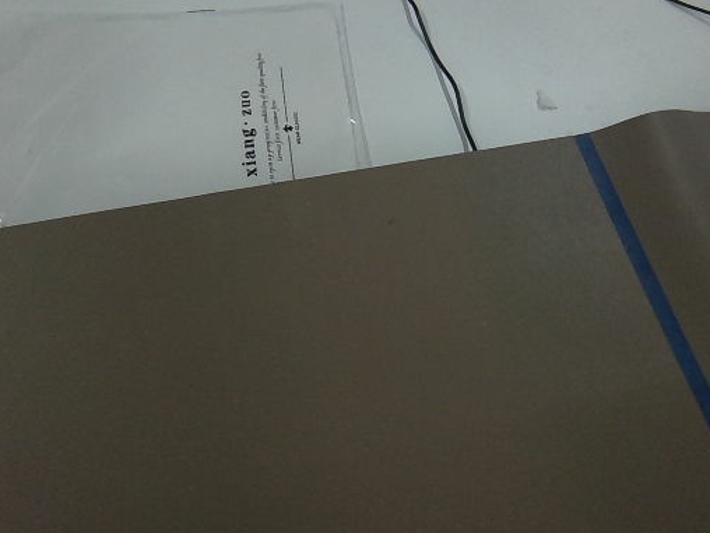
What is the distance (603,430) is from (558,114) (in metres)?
0.310

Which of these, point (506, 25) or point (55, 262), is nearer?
point (55, 262)

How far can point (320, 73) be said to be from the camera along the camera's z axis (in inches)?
22.41

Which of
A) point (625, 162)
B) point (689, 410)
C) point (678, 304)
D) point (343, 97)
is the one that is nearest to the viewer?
point (689, 410)

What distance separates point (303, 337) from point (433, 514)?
0.382 ft

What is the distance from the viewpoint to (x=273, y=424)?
351 millimetres

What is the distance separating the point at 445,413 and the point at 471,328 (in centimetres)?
5.3

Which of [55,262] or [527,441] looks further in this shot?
[55,262]

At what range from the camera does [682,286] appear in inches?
15.62

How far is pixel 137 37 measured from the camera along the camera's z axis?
1.876 ft

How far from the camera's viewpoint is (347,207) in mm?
407

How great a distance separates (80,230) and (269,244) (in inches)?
4.47

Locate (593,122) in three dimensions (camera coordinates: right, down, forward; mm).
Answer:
(209, -126, 565)

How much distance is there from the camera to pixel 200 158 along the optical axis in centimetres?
52.0

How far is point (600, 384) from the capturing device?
0.369m

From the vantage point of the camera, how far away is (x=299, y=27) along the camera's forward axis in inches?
23.27

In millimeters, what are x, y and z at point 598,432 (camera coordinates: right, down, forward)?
(134, 91, 358)

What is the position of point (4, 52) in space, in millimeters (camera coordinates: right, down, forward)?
(-297, -181, 549)

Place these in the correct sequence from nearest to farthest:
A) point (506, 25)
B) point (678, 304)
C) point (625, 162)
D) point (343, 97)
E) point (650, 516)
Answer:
point (650, 516)
point (678, 304)
point (625, 162)
point (343, 97)
point (506, 25)

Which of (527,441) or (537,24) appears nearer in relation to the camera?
(527,441)

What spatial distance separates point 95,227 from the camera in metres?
0.393

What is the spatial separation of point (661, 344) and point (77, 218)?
0.357 meters

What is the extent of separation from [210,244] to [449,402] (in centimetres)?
16.8
